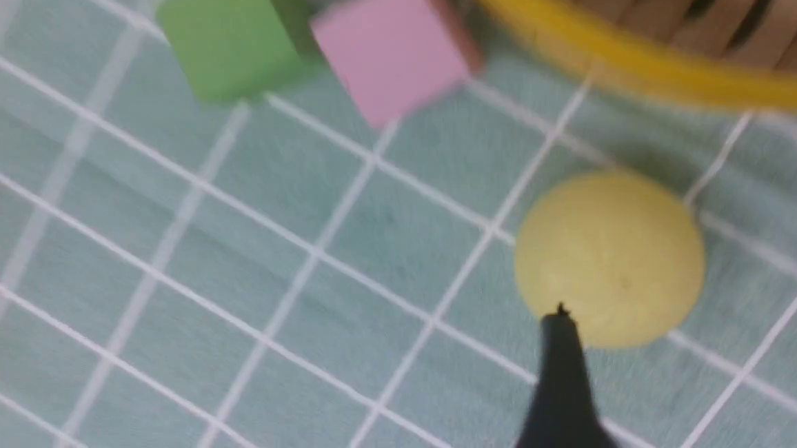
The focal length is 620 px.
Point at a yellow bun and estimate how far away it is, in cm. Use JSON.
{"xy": [609, 243], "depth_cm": 17.6}
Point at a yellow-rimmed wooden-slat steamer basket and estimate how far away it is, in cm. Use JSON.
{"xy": [731, 29], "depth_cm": 17.5}
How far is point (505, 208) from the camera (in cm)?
21.5
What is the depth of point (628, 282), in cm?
17.5
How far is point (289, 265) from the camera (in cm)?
22.7
